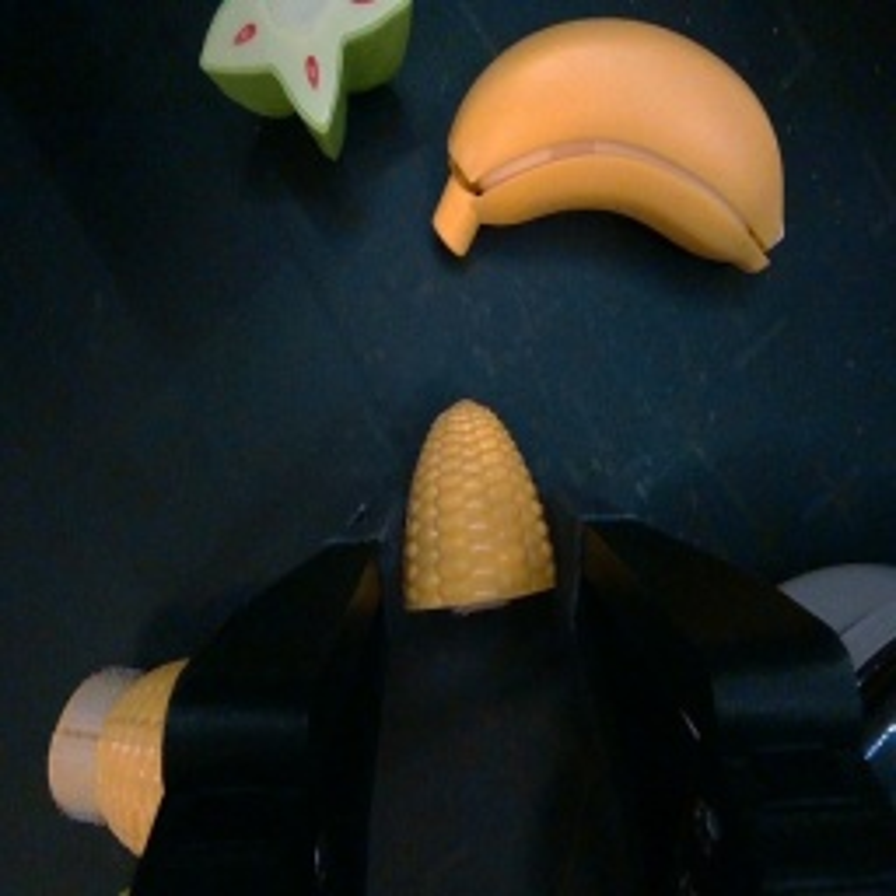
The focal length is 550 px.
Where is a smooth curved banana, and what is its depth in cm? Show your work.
Location: (642, 124)
Edges: (454, 131), (779, 150)
Size in the image = √((779 - 454)² + (150 - 131)²) = 326 px
Actual size ≈ 8.1 cm
Depth = focal length × actual size / size in the image = 550 × 8.1 / 326 = 13.7 cm
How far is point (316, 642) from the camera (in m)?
0.081
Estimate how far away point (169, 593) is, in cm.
15.8
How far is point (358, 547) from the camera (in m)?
0.110
